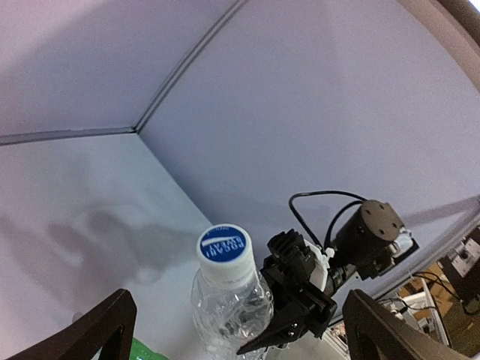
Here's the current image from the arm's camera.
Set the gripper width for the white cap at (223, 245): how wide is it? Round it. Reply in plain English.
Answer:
Measured across, the white cap at (223, 245) comes to 3 centimeters.
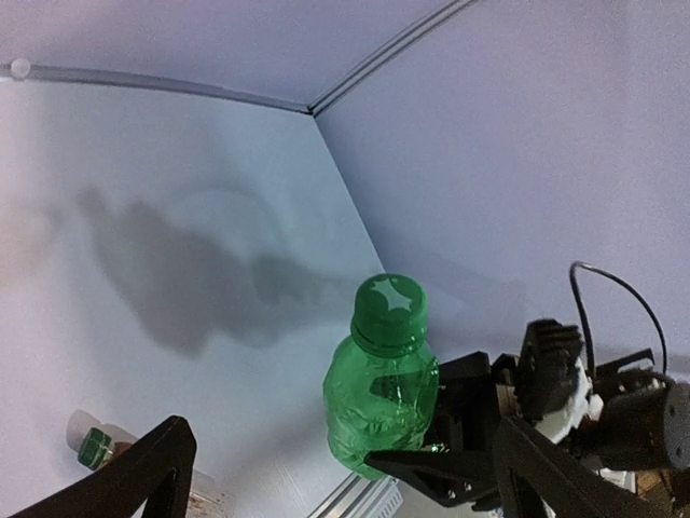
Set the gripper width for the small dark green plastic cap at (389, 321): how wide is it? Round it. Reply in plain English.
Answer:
Measured across, the small dark green plastic cap at (389, 321) comes to 3 centimeters.
